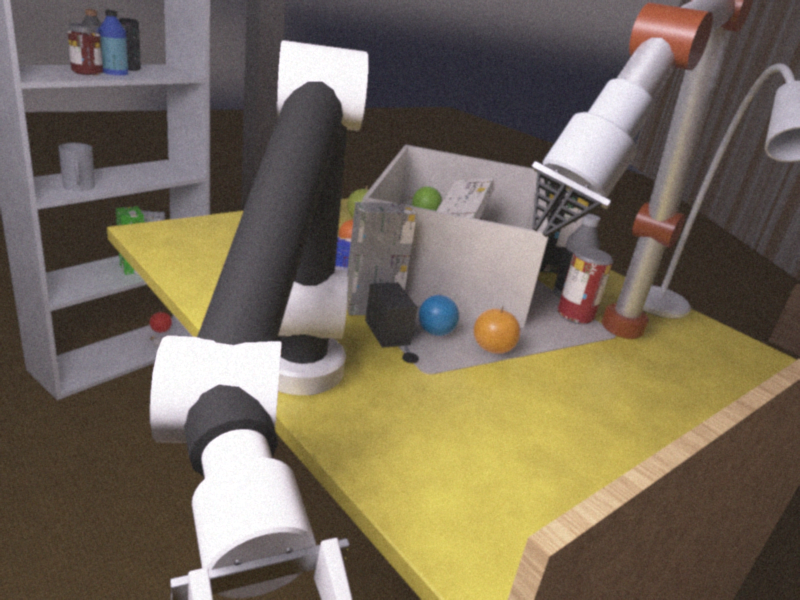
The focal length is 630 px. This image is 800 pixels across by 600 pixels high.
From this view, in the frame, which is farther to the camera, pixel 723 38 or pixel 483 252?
pixel 483 252

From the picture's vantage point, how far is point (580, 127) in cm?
62.2

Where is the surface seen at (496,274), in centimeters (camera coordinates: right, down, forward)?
(15.8, -4.2, 103.1)

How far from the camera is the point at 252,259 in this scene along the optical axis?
584mm

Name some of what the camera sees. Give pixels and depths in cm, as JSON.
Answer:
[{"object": "can", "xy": [584, 285], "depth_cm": 106.9}, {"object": "box", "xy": [378, 249], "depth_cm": 97.5}]

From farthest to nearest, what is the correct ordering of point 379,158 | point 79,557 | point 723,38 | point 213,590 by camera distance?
1. point 379,158
2. point 79,557
3. point 723,38
4. point 213,590

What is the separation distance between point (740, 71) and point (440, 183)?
4049 millimetres

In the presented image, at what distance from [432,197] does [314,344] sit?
0.58m

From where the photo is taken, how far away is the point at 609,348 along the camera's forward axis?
3.440 feet

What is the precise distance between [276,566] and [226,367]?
167 mm

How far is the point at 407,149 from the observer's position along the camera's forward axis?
1.36 metres

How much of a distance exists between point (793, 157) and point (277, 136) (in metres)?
0.68

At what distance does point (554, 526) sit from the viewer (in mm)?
475

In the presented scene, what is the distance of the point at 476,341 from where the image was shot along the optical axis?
97.2 centimetres

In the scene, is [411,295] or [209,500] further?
[411,295]

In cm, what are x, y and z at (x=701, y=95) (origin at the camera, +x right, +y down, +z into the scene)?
(41.7, -28.3, 87.3)

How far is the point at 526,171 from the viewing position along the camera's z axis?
52.75 inches

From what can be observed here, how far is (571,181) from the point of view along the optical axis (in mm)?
642
